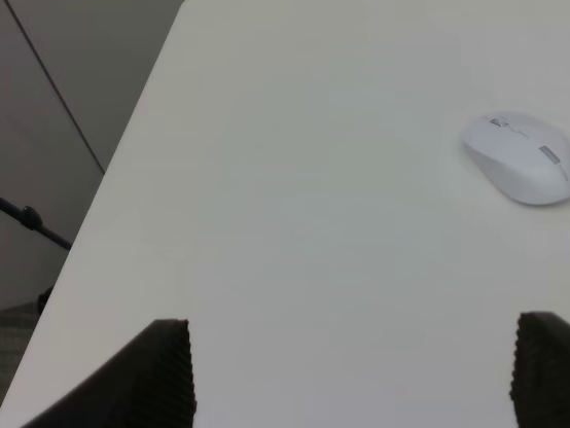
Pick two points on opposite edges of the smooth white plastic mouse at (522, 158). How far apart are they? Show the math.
Actual size: about 6.3 cm
Opposite edges: (492, 183), (558, 131)
Size in the image = sqrt((558 - 492)^2 + (183 - 131)^2) = 84 px
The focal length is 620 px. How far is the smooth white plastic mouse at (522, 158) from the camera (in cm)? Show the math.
Depth = focal length * actual size / size in the image = 620 * 6.3 / 84 = 46.5 cm
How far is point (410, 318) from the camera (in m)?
0.404
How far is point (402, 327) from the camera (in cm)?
40.0
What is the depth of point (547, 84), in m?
0.535
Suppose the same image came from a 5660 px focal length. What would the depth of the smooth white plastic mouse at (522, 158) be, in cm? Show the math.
Depth = focal length * actual size / size in the image = 5660 * 6.3 / 84 = 424.5 cm
